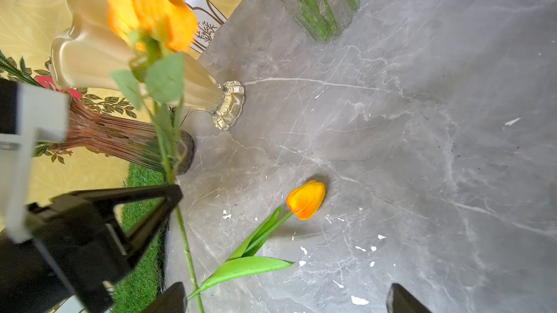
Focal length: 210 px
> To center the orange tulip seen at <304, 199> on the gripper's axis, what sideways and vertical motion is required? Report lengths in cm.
right by 2.2cm, down by 4.1cm
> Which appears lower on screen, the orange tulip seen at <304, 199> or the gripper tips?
the gripper tips
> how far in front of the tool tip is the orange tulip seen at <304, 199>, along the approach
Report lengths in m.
0.135m
